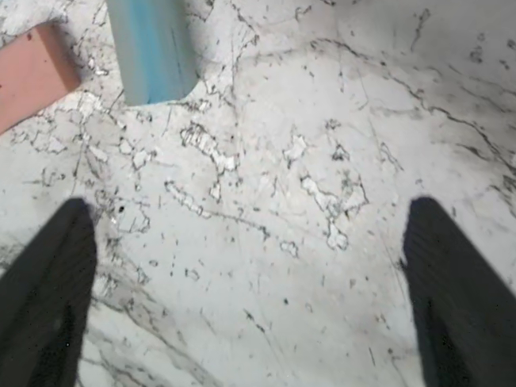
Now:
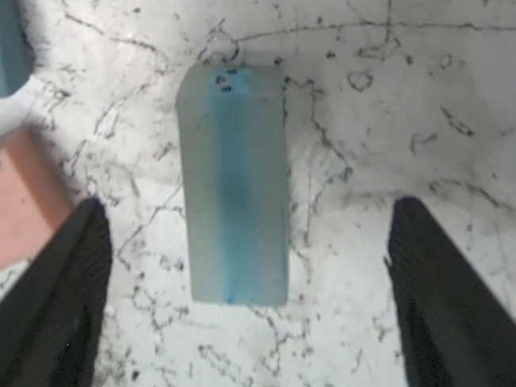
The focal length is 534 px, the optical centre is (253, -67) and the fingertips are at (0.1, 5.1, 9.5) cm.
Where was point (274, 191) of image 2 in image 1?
[166, 20]
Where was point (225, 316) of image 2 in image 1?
[180, 153]
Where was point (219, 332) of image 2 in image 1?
[178, 169]
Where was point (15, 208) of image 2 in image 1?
[40, 67]
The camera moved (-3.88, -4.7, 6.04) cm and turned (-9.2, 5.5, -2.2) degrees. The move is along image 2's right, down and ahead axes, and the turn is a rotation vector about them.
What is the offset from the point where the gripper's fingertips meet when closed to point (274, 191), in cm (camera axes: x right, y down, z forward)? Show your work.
In image 1: (166, 20)
Lens distortion: small
With the camera's turn undone = (166, 20) rotated by (9.2, -5.5, 2.2) degrees = (112, -70)
Parallax in y = -70 − 191 = -261 px
Pixels from centre = -70 − (-67) = -3 px
Depth = (focal length × move down − pixels from centre × move ahead) / parallax = (534 × (-4.7) − (-3) × 6.04) / (-261) = (-2509.8 − (-18.12)) / (-261) = -2491.68 / (-261) = 9.5 cm
Right of the camera ≈ 0.4 cm
Down from the camera ≈ 4.3 cm
Offset = (right, down, depth) − fingertips = (0.4, 4.3, 9.5) − (0.1, 5.1, 9.5) = (0.3, -0.8, 0.0) cm
If I closed now, would that point be between the fingertips? yes
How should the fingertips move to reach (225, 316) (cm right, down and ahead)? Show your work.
In image 1: (180, 153)
Lens distortion: small
With the camera's turn undone = (180, 153) rotated by (9.2, -5.5, 2.2) degrees = (125, 57)
Parallax in y = 57 − 316 = -259 px
Pixels from centre = 57 − (-67) = 124 px
Depth = (focal length × move down − pixels from centre × move ahead) / parallax = (534 × (-4.7) − 124 × 6.04) / (-259) = (-2509.8 − 748.96) / (-259) = -3258.76 / (-259) = 12.6 cm
Right of the camera ≈ -0.6 cm
Down from the camera ≈ 8.4 cm
Offset = (right, down, depth) − fingertips = (-0.6, 8.4, 12.6) − (0.1, 5.1, 9.5) = (-0.7, 3.3, 3.1) cm
If I closed now, would that point be between the fingertips? no
